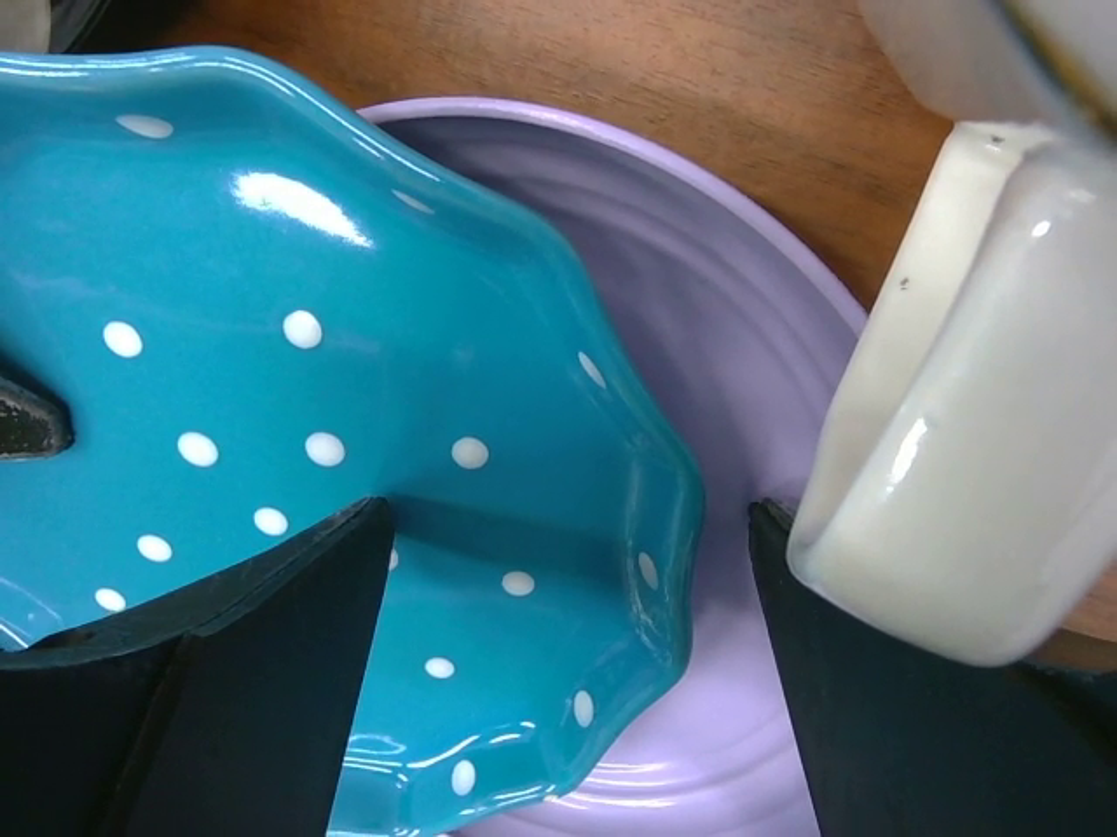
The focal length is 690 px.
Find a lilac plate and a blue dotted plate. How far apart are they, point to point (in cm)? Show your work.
Lilac plate: pixel (735, 323), depth ≈ 14.0 cm
Blue dotted plate: pixel (285, 321), depth ≈ 13.1 cm
Gap in the image plane ≈ 8.8 cm
Depth gap = 14.0 - 13.1 = 0.9 cm
Total distance = √(gap in the image plane² + depth gap²) = √(8.8² + 0.9²) = 8.8 cm
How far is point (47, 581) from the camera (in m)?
0.17
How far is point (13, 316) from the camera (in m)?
0.13
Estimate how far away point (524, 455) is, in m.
0.14
